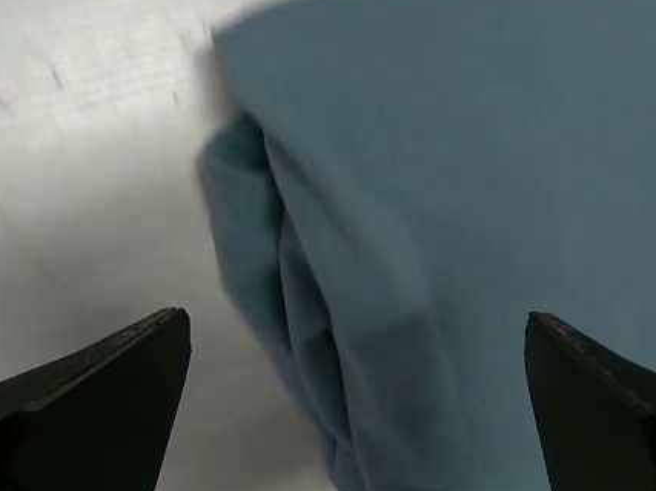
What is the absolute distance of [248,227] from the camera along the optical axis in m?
0.211

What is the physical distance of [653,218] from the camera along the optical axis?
0.258m

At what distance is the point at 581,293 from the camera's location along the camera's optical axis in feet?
0.806

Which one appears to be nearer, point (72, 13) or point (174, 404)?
point (174, 404)

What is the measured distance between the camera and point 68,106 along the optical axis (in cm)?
19.8

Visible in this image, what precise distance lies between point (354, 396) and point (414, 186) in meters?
0.076

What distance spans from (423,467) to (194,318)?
9.8 cm

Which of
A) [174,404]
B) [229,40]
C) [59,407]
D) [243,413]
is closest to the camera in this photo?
[59,407]

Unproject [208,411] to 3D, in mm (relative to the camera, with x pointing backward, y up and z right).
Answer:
(-225, -62, -44)

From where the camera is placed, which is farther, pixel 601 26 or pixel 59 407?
pixel 601 26

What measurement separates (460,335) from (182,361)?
108 millimetres

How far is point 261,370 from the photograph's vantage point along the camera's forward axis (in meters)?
0.229

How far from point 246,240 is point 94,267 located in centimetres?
5.1

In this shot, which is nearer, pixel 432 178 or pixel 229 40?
pixel 229 40

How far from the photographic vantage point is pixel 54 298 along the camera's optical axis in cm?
20.5

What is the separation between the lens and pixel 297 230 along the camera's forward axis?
0.199 meters

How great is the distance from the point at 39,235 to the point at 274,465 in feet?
0.394

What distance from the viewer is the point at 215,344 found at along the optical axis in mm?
223

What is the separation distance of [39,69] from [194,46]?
48 millimetres

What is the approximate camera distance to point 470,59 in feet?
0.709

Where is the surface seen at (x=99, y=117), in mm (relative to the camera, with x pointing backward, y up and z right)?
(-201, 41, -73)

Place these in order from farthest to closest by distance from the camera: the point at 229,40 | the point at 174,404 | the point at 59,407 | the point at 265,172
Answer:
1. the point at 265,172
2. the point at 229,40
3. the point at 174,404
4. the point at 59,407

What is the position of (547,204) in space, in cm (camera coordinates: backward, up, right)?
(-23.4, 1.6, 8.8)
